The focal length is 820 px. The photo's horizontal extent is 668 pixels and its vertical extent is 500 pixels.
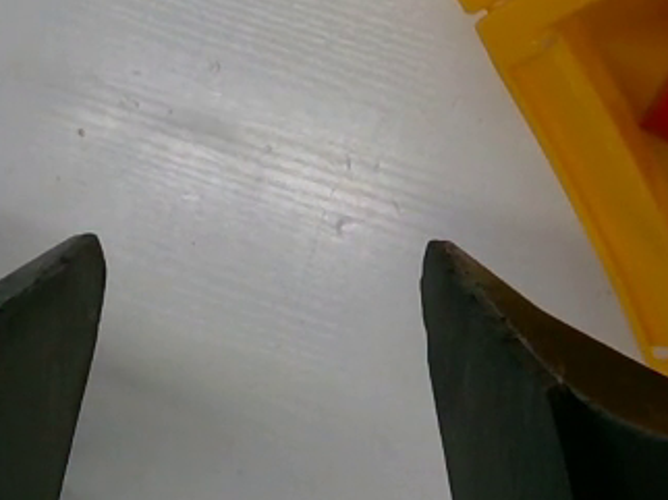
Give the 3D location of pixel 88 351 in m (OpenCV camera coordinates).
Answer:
(-0.043, 0.018, 0.143)

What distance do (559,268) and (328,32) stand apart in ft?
0.346

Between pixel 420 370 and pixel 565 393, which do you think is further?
pixel 420 370

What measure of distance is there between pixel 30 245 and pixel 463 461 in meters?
0.255

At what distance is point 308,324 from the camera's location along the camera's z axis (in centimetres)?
29.8

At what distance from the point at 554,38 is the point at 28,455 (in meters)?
0.152

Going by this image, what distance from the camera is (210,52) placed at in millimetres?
277

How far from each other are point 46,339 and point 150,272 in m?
0.197

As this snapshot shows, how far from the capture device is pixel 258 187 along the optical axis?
288mm

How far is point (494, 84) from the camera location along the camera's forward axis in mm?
252

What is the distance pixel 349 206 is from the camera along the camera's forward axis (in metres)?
0.279

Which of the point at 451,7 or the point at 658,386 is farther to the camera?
the point at 451,7

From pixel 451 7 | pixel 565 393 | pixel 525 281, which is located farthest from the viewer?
pixel 525 281

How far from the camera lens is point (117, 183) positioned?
305 mm

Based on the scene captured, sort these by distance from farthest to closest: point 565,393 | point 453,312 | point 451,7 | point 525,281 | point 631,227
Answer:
point 525,281 > point 451,7 > point 631,227 > point 453,312 > point 565,393

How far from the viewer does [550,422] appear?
0.078 meters

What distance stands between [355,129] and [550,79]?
0.079m

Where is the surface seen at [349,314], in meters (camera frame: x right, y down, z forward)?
(0.005, 0.022, 0.291)

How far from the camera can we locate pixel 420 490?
0.998ft

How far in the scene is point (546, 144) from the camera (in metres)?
0.220

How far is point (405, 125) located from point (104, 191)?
12.1cm

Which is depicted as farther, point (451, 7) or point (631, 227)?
point (451, 7)

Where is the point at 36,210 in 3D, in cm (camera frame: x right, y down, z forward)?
(-11.9, -1.6, 32.1)
